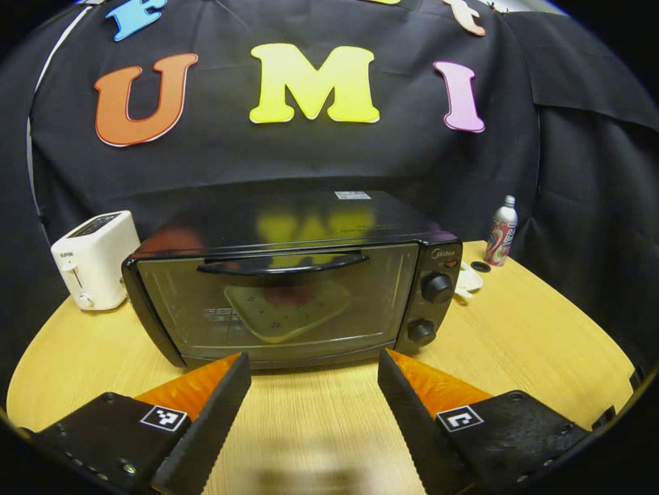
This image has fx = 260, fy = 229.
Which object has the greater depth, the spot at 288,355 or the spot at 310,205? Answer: the spot at 310,205
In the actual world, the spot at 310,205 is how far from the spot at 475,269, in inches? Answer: approximately 15.8 inches
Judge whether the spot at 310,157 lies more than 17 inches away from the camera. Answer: yes
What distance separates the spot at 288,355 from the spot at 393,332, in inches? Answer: approximately 4.6 inches
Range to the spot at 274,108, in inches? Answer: approximately 20.6 inches
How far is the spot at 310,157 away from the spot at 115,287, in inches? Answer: approximately 20.6 inches
